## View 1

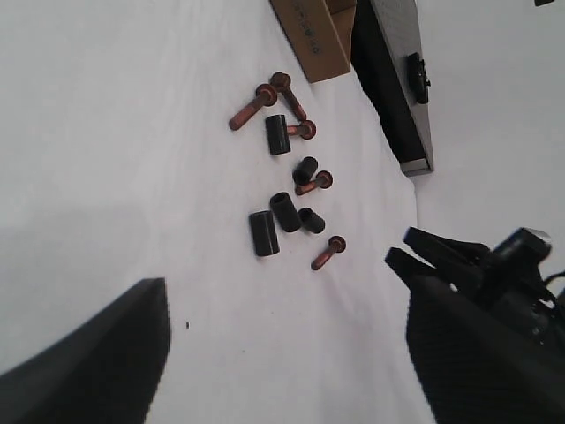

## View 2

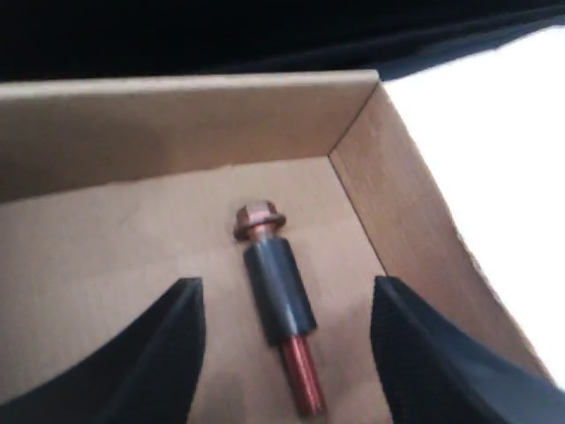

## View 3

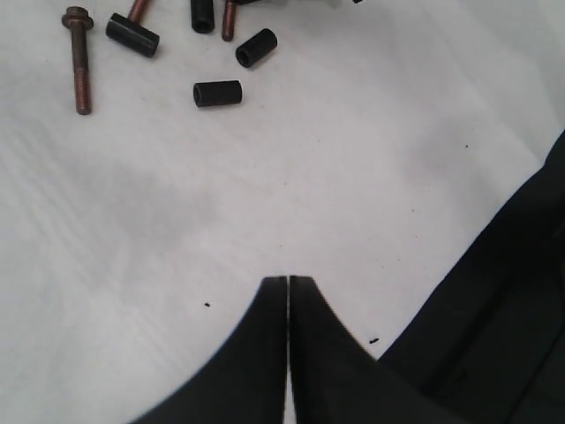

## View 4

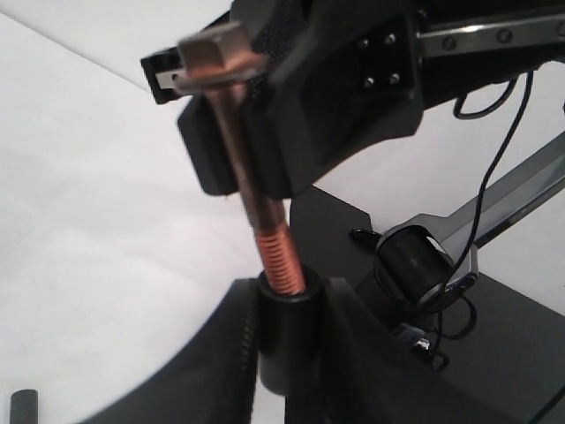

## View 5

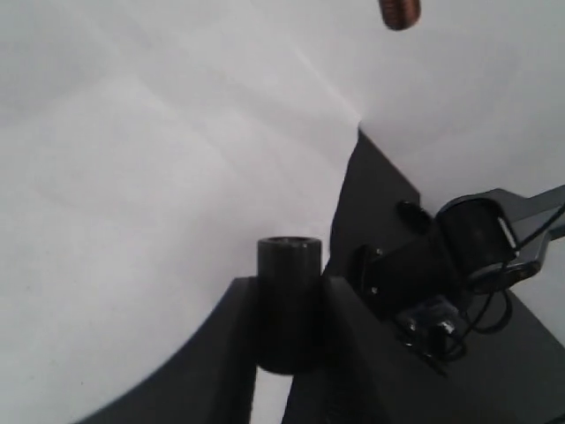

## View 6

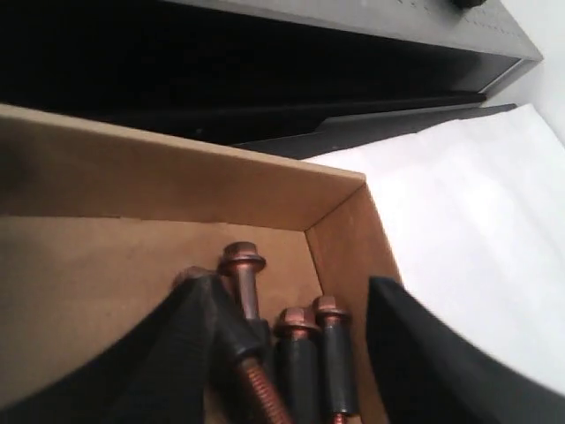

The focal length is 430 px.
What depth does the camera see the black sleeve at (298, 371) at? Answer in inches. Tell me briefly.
Roughly 6.2 in.
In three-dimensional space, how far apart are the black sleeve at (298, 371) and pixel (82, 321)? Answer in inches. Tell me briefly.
About 3.0 in.
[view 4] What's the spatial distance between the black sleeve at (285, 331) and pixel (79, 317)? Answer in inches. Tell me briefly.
Just about 13.8 in.
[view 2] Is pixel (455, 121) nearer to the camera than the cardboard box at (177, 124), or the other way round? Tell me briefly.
The cardboard box at (177, 124) is nearer the lens.
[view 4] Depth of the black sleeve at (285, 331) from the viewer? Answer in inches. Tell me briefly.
Close to 4.1 in.
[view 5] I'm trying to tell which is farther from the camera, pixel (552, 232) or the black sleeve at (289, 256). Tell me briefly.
It would be pixel (552, 232).
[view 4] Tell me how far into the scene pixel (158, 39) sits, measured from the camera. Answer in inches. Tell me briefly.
Somewhere near 27.0 in.
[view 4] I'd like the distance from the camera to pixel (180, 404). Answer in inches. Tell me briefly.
Pixel (180, 404) sits about 2.5 in away.
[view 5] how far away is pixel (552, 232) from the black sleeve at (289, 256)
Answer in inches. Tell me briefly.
approx 15.2 in
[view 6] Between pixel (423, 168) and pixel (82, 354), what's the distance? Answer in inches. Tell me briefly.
They're about 10.9 in apart.
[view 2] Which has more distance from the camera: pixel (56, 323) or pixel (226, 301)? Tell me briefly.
Probably pixel (226, 301).
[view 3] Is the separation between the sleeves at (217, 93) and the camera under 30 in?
Yes
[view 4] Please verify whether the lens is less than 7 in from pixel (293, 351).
Yes
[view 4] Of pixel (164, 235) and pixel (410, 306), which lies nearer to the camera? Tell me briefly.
It looks like pixel (410, 306) is nearer.
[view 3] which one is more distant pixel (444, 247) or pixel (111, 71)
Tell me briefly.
My answer is pixel (444, 247).
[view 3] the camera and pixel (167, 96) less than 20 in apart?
Yes
